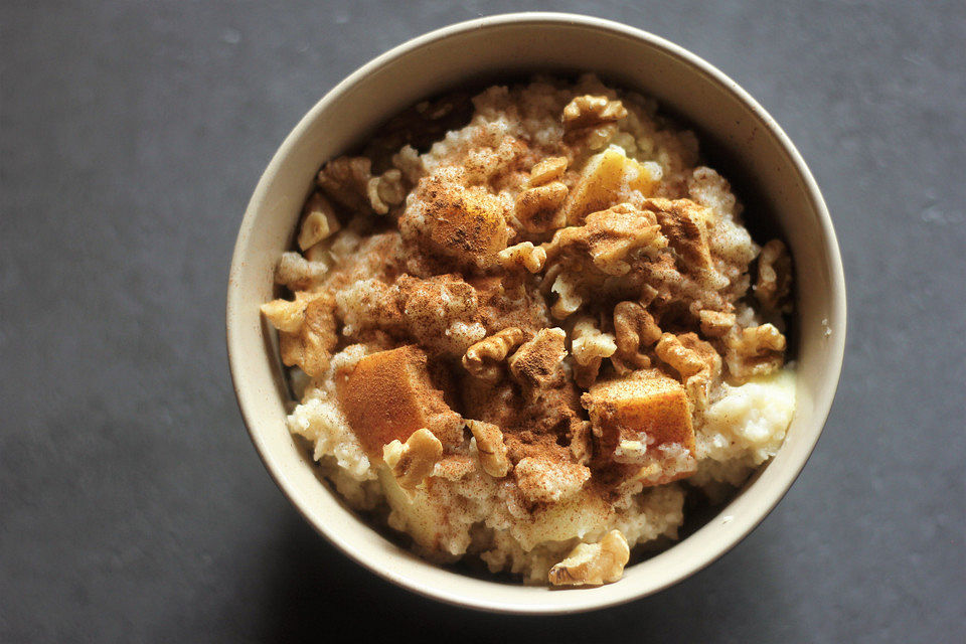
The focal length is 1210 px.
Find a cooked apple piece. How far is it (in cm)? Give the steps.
Location: (395, 400)
Edge pixels: (343, 380), (461, 426)
Size in the image = sqrt((461 - 343)^2 + (426 - 380)^2) = 127 px
True size: about 2.7 cm
Distance from the camera = focal length * true size / size in the image = 1210 * 2.7 / 127 = 25.7 cm
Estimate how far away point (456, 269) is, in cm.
26.9
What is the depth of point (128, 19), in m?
0.34
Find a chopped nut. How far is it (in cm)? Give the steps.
Location: (608, 239)
Edge pixels: (546, 251), (660, 229)
Size in the image = sqrt((660 - 546)^2 + (251 - 229)^2) = 116 px
True size: about 2.5 cm
Distance from the camera = focal length * true size / size in the image = 1210 * 2.5 / 116 = 26.1 cm
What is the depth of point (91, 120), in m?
0.34
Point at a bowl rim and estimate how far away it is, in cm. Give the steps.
Location: (688, 61)
Edge pixels: (225, 323), (844, 278)
Size in the image = sqrt((844 - 225)^2 + (323 - 278)^2) = 621 px
True size: about 13.5 cm
Distance from the camera = focal length * true size / size in the image = 1210 * 13.5 / 621 = 26.3 cm
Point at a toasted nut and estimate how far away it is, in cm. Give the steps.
Location: (308, 332)
Edge pixels: (307, 373), (309, 293)
Size in the image = sqrt((309 - 307)^2 + (373 - 293)^2) = 80 px
True size: about 1.8 cm
Distance from the camera = focal length * true size / size in the image = 1210 * 1.8 / 80 = 27.2 cm
